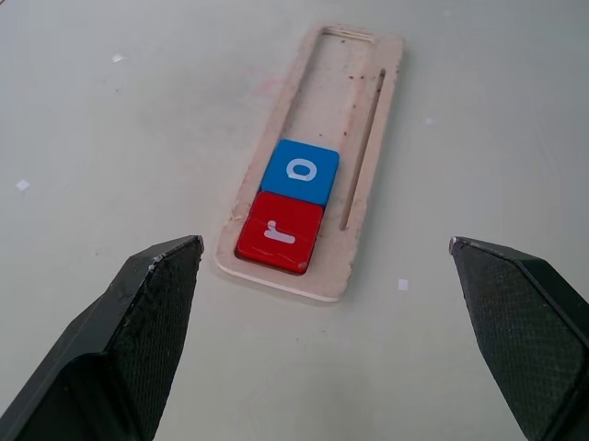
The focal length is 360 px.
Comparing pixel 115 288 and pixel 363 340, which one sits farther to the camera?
pixel 363 340

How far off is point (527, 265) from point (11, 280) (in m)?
0.20

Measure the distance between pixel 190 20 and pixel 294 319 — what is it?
20.4 cm

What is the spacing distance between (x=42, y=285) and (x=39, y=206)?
0.137ft

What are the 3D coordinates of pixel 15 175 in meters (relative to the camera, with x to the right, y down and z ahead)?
(-0.143, -0.024, 0.184)

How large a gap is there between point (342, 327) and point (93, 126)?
17.0 centimetres

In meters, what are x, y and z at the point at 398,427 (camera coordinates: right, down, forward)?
(0.039, 0.078, 0.136)

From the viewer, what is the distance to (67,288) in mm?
160

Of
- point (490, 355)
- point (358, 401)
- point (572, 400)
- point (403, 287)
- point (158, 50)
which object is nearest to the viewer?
point (572, 400)

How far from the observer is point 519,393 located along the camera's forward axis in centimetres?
7.4

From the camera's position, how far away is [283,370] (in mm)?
146

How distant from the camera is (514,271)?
7.4 cm

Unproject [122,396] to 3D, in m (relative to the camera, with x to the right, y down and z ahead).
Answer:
(-0.029, 0.030, 0.061)

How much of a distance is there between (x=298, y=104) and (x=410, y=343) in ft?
0.45

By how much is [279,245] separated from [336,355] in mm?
51

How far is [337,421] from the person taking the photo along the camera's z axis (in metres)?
0.14

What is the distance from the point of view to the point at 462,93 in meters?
0.21

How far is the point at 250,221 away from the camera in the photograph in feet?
0.54

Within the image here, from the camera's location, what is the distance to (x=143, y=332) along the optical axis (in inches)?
2.61

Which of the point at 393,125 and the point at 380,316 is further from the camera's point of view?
the point at 393,125

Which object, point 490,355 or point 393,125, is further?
point 393,125

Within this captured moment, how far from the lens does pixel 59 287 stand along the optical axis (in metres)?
0.16

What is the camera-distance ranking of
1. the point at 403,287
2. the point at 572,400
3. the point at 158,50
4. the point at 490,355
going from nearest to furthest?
the point at 572,400, the point at 490,355, the point at 403,287, the point at 158,50
